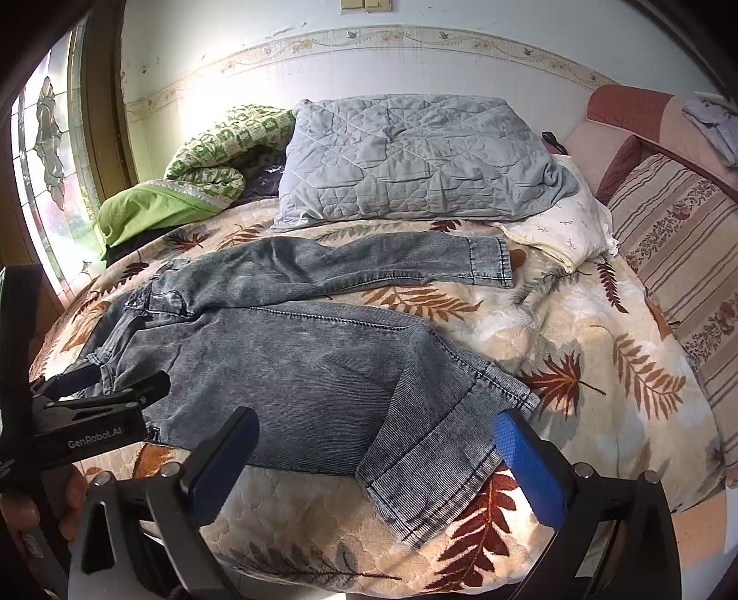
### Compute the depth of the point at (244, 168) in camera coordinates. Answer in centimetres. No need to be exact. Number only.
69

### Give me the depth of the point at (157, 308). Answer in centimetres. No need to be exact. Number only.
32

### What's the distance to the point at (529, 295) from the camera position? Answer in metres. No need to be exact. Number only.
0.35

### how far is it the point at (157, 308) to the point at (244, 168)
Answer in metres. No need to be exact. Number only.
0.58

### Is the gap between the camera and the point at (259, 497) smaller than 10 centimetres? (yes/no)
no

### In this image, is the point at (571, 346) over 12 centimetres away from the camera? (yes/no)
yes

